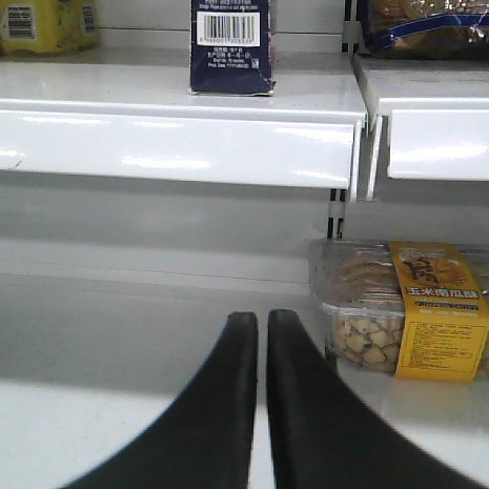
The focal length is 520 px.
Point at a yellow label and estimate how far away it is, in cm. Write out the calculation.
Position in the image: (447, 320)
Endpoints: (405, 313), (487, 309)
Size in pixels = sqrt((487 - 405)**2 + (313 - 309)**2) = 82 px
Actual size ~ 7.3 cm
Distance from the camera = focal length * actual size / size in pixels = 520 * 7.3 / 82 = 46.3 cm
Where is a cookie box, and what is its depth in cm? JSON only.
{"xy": [351, 273], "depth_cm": 53.8}
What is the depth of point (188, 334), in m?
0.588
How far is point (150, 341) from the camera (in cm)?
57.8
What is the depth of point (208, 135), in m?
0.238
